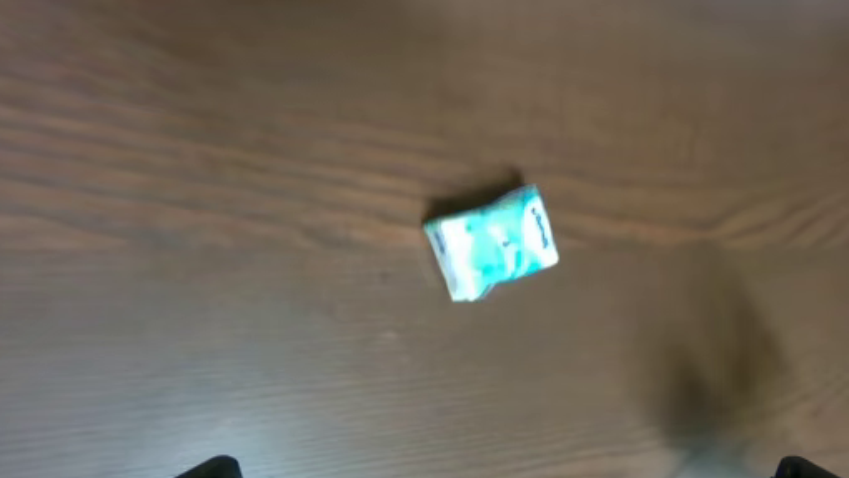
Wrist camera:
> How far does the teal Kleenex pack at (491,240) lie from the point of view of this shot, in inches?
12.6 inches.
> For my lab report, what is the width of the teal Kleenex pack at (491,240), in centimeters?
4.6 centimeters.
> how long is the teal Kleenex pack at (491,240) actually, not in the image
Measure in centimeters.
7.4 centimeters.
